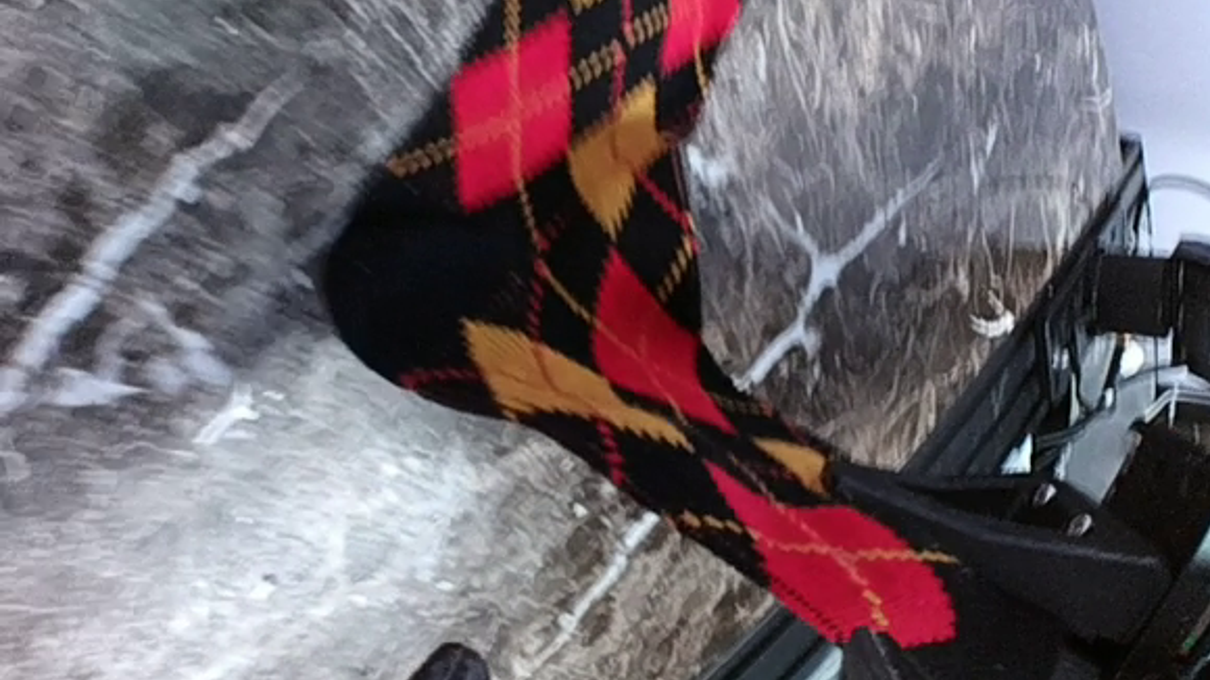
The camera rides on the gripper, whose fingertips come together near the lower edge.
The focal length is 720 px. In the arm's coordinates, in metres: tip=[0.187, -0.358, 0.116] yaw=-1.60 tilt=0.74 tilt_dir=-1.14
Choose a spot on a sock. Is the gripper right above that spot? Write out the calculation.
Sock: at (512, 276)
Where the gripper would land: (402, 471)
Offset right in the picture ≈ 0.032 m
Offset up in the picture ≈ 0.050 m
Picture right, in the arm's axes = (cos(yaw), sin(yaw)) = (cos(-1.60), sin(-1.60)) = (-0.029, -1.000)
Picture up, in the arm's axes = (-sin(yaw), cos(yaw)) = (1.000, -0.029)
Move = offset right × picture right + offset up × picture up = 0.032 × (-0.029, -1.000) + 0.050 × (1.000, -0.029) = (0.049, -0.033) m
New position = tip + move = (0.187, -0.358) + (0.049, -0.033) = (0.236, -0.391) m
Distance to move = √(0.049² + (-0.033)²) = 0.059 m
Lined up (within 0.02 m)? 0.059 ≥ 0.02, so no
